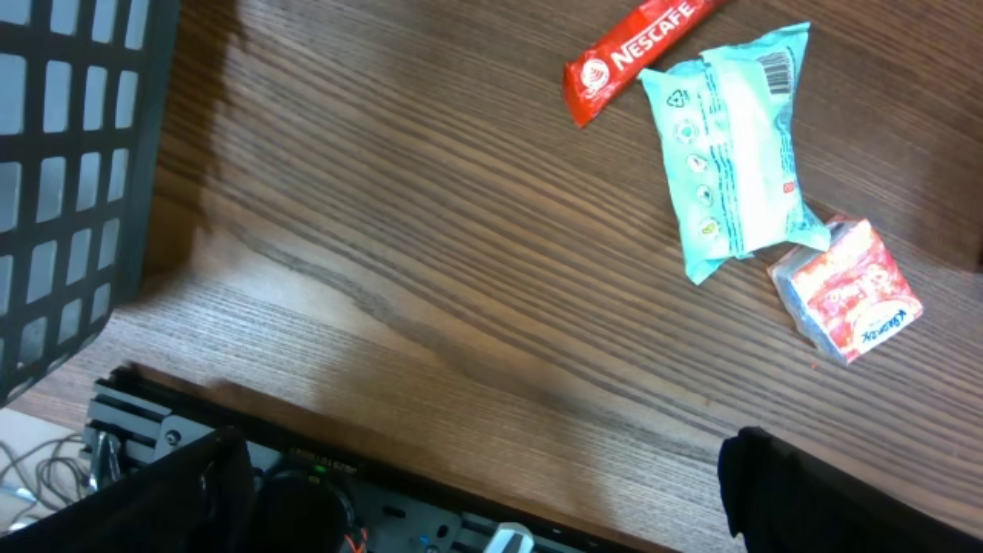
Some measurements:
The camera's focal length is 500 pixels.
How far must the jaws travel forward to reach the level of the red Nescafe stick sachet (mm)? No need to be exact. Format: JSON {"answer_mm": 217}
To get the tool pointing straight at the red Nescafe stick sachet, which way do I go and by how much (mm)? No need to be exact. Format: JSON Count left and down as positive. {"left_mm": -62, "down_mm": -56}
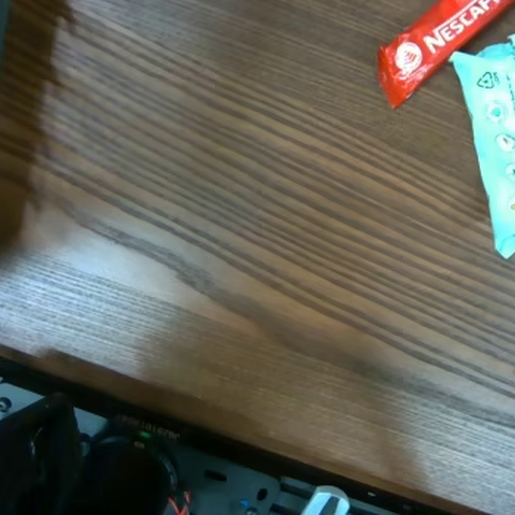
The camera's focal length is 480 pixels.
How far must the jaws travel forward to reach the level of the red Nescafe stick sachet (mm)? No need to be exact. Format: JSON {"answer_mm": 221}
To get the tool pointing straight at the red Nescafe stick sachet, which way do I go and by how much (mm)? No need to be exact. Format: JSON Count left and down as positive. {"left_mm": -76, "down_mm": -67}
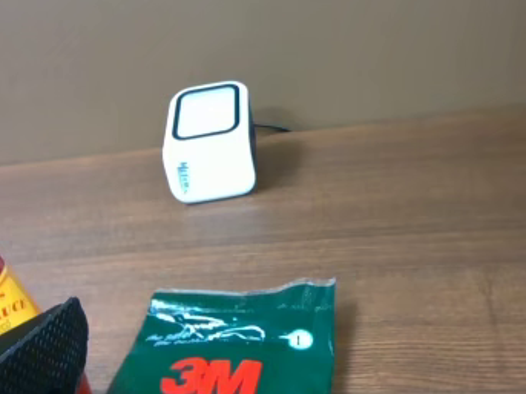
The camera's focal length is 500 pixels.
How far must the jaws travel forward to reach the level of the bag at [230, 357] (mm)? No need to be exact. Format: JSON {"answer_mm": 152}
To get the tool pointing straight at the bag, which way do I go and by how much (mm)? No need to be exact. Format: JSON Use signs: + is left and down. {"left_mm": 60, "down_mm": 174}
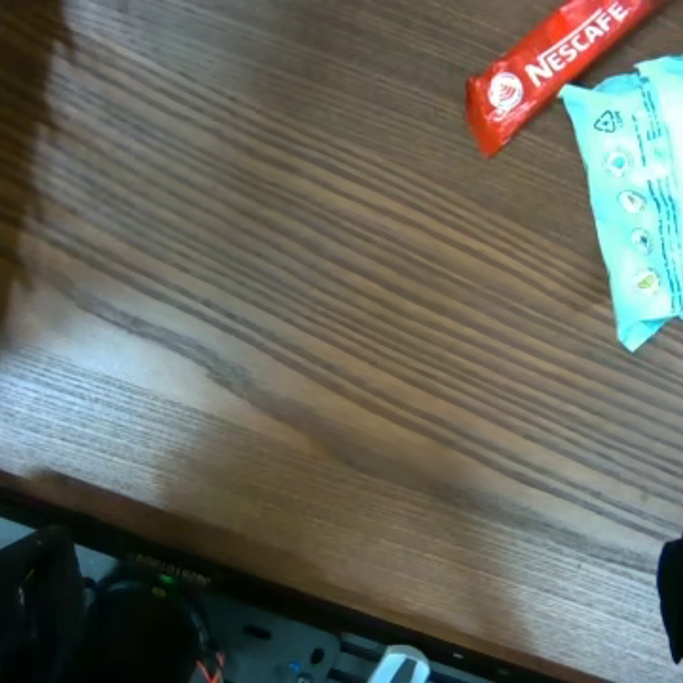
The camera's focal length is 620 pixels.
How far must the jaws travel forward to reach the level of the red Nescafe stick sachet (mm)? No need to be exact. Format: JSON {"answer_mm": 219}
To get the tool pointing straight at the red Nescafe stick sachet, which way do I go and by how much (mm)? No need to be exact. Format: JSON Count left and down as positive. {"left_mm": -64, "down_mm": -58}
